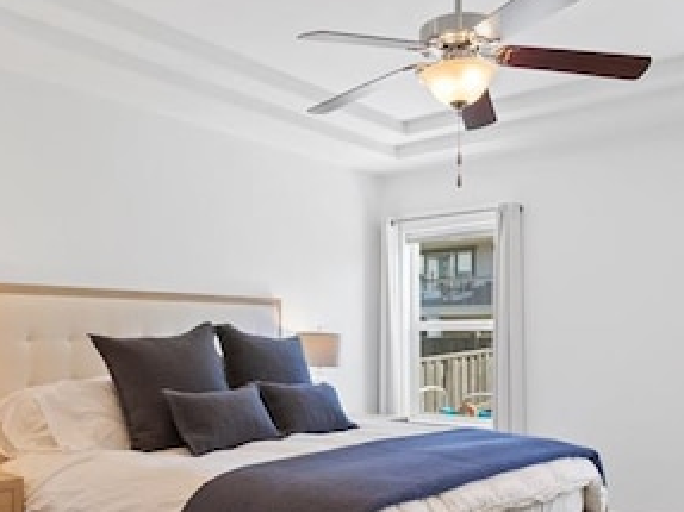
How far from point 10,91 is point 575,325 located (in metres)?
3.59

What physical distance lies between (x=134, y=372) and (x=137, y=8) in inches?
63.0

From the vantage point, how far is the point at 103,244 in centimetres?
384

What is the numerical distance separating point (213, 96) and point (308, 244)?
1460 millimetres

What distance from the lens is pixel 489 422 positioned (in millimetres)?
5250

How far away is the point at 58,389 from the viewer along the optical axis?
3170 mm

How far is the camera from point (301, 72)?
401cm

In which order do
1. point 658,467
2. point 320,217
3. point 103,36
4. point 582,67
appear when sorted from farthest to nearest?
1. point 320,217
2. point 658,467
3. point 103,36
4. point 582,67

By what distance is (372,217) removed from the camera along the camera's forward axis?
5784 mm

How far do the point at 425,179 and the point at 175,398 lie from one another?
3119mm

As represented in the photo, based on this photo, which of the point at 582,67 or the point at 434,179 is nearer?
the point at 582,67

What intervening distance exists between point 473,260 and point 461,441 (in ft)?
8.90

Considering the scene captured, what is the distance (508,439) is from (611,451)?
1723 millimetres

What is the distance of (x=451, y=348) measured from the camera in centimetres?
562

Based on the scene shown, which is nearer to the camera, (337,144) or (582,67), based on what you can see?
(582,67)

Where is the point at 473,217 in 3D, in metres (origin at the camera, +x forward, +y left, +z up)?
(5.32, -0.96, 0.26)

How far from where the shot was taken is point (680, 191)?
443cm

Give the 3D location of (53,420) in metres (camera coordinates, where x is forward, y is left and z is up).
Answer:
(3.04, 1.26, -0.72)

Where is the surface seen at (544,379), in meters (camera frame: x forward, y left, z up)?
(4.84, -1.38, -0.86)

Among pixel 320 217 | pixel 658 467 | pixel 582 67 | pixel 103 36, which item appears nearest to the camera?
pixel 582 67

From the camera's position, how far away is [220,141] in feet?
15.1

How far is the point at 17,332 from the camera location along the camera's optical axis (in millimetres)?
3324

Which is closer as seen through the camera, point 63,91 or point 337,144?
point 63,91
